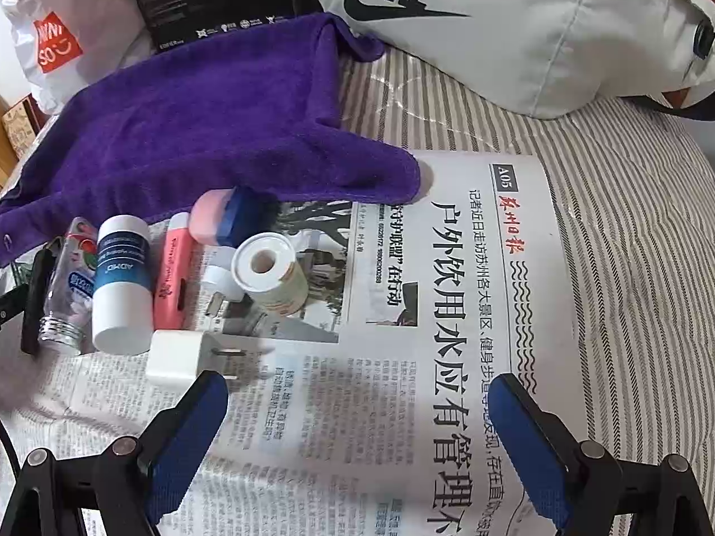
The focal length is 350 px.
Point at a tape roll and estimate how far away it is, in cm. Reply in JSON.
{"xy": [267, 270], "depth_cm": 15.5}
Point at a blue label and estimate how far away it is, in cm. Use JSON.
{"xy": [124, 252], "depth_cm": 15.4}
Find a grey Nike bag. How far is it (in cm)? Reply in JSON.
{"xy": [532, 24], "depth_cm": 15.4}
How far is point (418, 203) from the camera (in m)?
0.184
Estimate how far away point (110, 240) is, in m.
0.154
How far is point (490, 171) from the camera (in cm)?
18.4
